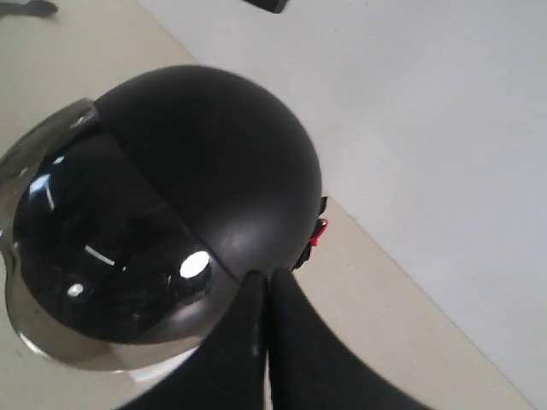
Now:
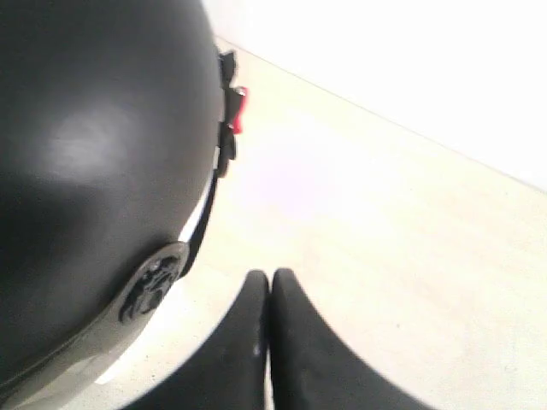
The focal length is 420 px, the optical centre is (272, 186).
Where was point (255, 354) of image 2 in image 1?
on the gripper
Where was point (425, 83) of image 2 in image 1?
[446, 246]
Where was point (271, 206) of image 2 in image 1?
hidden
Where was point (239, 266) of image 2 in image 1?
hidden
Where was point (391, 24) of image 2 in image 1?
[432, 194]
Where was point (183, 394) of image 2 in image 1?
on the gripper
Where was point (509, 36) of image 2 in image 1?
[518, 236]
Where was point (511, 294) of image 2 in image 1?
out of view
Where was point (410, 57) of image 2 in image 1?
[440, 223]
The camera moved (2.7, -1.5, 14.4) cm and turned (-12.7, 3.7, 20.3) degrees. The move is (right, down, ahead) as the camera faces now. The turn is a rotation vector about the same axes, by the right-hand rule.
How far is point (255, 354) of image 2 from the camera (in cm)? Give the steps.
Match in image 1: it moves with the camera, so can't triangulate
Estimated depth ≈ 7.5 cm
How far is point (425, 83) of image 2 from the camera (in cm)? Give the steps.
Match in image 1: (446, 246)
Lens distortion: small
Corrected for the turn = (446, 246) rotated by (12.7, -3.7, -20.3) degrees = (410, 96)
Shift in x = 410 - 425 = -15 px
Pixels from centre = 410 - 272 = 138 px
Depth = (focal length * move right - pixels from centre * move ahead) / shift = (420 * 2.7 - 138 * 14.4) / (-15) = (1134 - 1987.2) / (-15) = -853.2 / (-15) = 56.9 cm
